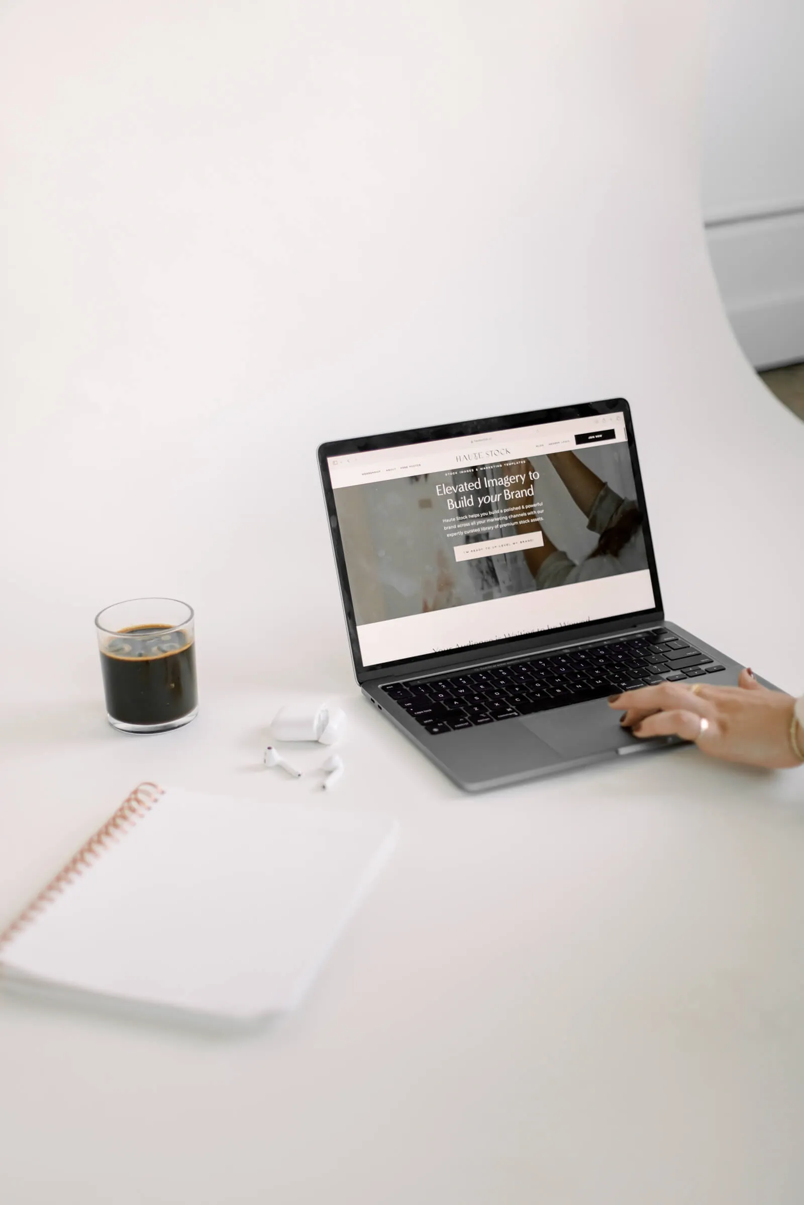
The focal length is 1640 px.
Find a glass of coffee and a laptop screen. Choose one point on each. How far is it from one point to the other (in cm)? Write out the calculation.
Glass of coffee: pixel (148, 664), depth ~ 132.0 cm
Laptop screen: pixel (491, 535), depth ~ 143.3 cm
Gap across the image ~ 30.1 cm
Depth gap = 143.3 - 132.0 = 11.3 cm
Distance = sqrt(gap across the image**2 + depth gap**2) = sqrt(30.1**2 + 11.3**2) = 32.2 cm
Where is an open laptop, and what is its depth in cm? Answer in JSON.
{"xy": [506, 589], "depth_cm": 143.5}
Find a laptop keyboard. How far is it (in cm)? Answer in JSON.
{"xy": [548, 681], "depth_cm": 138.1}
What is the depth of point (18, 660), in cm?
149.4
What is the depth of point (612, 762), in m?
1.291
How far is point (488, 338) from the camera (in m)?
1.828
